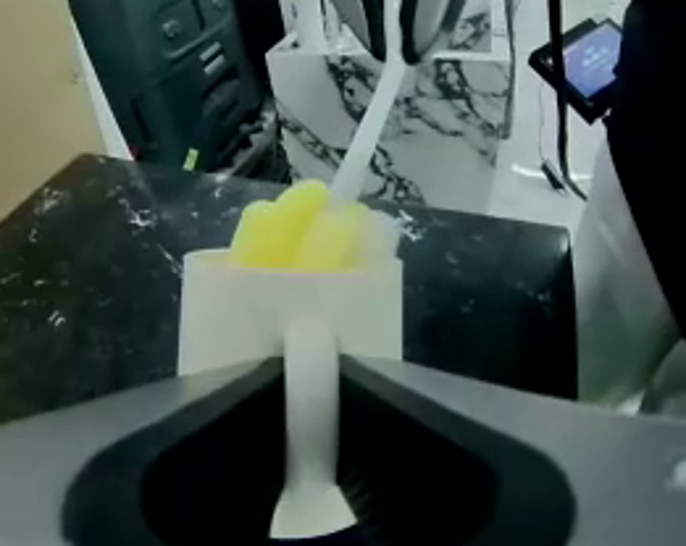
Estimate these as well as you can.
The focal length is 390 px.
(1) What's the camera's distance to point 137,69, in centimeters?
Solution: 74
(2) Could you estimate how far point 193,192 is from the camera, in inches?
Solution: 13
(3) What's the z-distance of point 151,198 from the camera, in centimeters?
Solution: 33
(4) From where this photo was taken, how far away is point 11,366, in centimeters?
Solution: 23
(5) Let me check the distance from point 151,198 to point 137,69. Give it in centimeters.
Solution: 63
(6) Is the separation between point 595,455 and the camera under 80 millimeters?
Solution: yep
